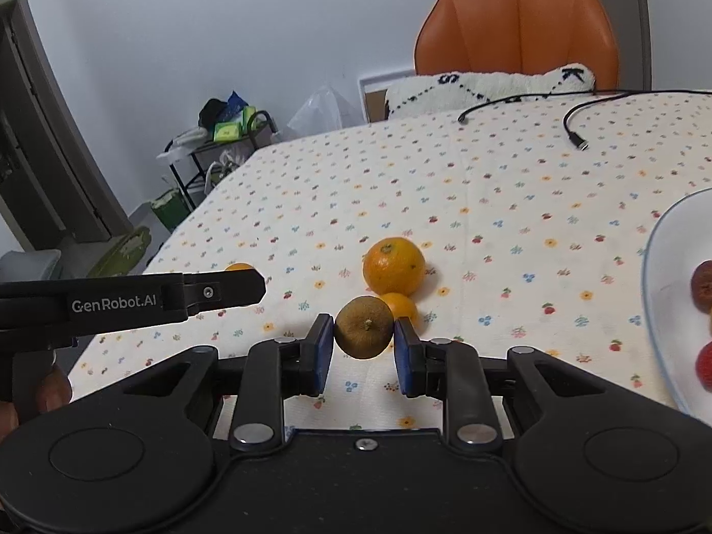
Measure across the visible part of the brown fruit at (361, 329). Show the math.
Actual size: about 2.3 cm
Opposite edges: (342, 349), (386, 305)
Size in pixels = sqrt((386 - 342)^2 + (349 - 305)^2) = 62 px
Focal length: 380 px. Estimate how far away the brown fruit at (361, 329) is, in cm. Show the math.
Depth = focal length * actual size / size in pixels = 380 * 2.3 / 62 = 14.1 cm
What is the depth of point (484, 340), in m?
0.195
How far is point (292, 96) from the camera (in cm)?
179.4
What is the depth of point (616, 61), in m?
0.564
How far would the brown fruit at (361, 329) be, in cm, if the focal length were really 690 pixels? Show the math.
Depth = focal length * actual size / size in pixels = 690 * 2.3 / 62 = 25.6 cm
